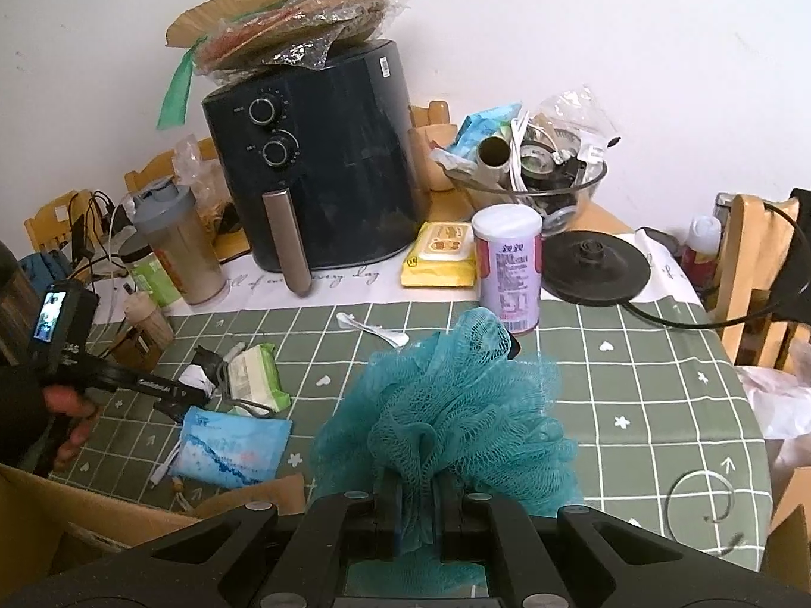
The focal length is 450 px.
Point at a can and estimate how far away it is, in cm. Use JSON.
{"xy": [506, 228], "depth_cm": 38.2}
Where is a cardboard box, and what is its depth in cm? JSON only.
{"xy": [66, 518], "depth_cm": 23.4}
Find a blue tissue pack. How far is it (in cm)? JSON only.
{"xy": [225, 449], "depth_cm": 39.4}
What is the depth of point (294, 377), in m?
0.472
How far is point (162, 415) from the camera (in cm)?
46.8
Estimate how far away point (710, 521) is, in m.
0.284
